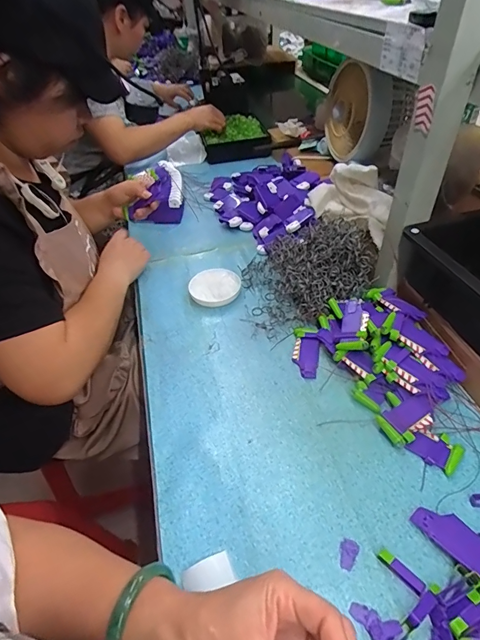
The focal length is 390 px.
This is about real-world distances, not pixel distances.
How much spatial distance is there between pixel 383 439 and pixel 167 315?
38.8cm

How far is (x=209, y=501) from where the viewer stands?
43.6 centimetres

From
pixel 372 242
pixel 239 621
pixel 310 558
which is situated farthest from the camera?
pixel 372 242

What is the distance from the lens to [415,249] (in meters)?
0.55

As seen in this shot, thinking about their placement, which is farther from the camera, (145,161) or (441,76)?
(145,161)

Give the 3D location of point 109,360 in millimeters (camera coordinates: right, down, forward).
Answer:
(-232, 73, 688)

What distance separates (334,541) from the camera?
1.314 feet

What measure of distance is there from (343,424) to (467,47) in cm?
44.4

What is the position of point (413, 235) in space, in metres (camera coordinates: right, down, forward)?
(0.239, -0.117, 0.532)

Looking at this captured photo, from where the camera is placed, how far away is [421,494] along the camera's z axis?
1.407 feet

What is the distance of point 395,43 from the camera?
1.778 ft

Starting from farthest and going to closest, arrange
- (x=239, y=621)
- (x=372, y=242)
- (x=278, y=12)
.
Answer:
(x=278, y=12) > (x=372, y=242) > (x=239, y=621)

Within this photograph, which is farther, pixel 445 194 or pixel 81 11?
pixel 445 194

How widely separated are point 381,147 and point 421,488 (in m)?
0.67

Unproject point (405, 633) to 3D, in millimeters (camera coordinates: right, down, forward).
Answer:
(146, 277, 339)

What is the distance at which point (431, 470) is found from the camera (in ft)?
1.46

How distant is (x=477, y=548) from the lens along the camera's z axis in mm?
375

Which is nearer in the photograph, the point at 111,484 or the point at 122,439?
the point at 122,439

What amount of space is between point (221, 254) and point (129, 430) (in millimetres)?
393

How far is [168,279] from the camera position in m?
0.75

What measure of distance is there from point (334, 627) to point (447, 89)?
519 millimetres

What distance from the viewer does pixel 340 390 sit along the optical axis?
52.8cm

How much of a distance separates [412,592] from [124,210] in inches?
29.28
